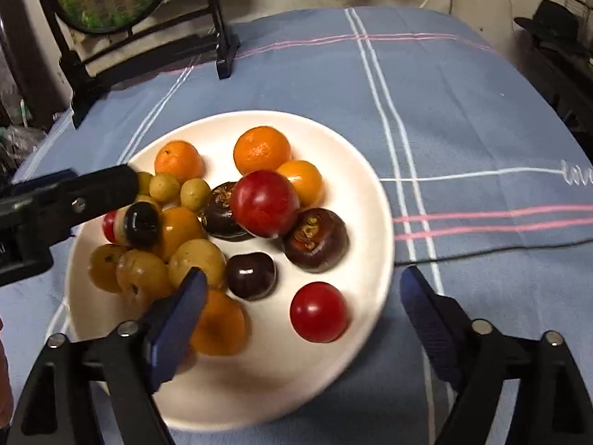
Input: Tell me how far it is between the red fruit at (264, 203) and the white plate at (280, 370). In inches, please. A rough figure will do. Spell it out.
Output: Four inches.
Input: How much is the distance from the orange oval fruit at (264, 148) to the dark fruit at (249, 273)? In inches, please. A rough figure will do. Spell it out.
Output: Four inches.
